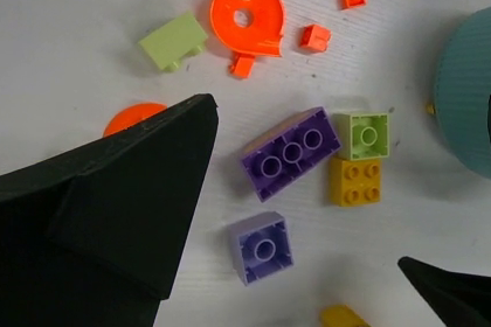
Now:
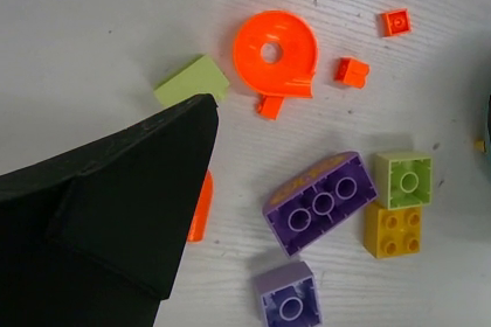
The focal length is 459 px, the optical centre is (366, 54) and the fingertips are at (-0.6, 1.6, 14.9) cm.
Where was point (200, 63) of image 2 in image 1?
[179, 25]
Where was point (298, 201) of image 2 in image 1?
[270, 149]
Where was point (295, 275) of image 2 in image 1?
[268, 218]
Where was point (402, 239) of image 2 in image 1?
[364, 188]
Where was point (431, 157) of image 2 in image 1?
[388, 115]
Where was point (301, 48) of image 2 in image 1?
[270, 14]
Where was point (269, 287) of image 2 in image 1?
[244, 229]
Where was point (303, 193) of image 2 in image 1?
[274, 141]
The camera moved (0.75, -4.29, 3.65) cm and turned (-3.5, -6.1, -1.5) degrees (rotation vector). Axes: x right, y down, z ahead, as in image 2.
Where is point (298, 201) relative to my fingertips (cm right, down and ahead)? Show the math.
Same point in image 1: (270, 149)
Lens distortion: small
Without the rotation = (270, 149) rotated by (3.5, 6.1, 1.5) degrees = (319, 117)
Shift in y = 117 - 201 = -84 px
Pixels from centre = 117 - 54 = 63 px
Depth = (focal length * move down - pixels from centre * move ahead) / shift = (459 * (-4.29) - 63 * 3.65) / (-84) = (-1969.11 - 229.95) / (-84) = -2199.06 / (-84) = 26.2 cm
Right of the camera = (x - centre x) * depth / focal length = (298 - 366) * 26.2 / 459 = -3.9 cm
Down from the camera = (y - centre y) * depth / focal length = (201 - 54) * 26.2 / 459 = 8.4 cm
From the fingertips = (right, down, depth) - fingertips = (-3.9, 8.4, 26.2) - (-0.6, 1.6, 14.9) = (-3.3, 6.8, 11.3) cm
Would closing now pinch that exact spot? no
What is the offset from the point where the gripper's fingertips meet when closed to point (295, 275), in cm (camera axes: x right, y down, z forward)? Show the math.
Same point in image 1: (268, 218)
Lens distortion: small
Without the rotation = (268, 218) rotated by (3.5, 6.1, 1.5) degrees = (316, 183)
Shift in y = 183 - 275 = -92 px
Pixels from centre = 183 - 54 = 129 px
Depth = (focal length * move down - pixels from centre * move ahead) / shift = (459 * (-4.29) - 129 * 3.65) / (-92) = (-1969.11 - 470.85) / (-92) = -2439.96 / (-92) = 26.5 cm
Right of the camera ≈ -4.2 cm
Down from the camera ≈ 12.9 cm
From the fingertips = (right, down, depth) - fingertips = (-4.2, 12.9, 26.5) - (-0.6, 1.6, 14.9) = (-3.6, 11.3, 11.6) cm
Would closing now pinch that exact spot? no
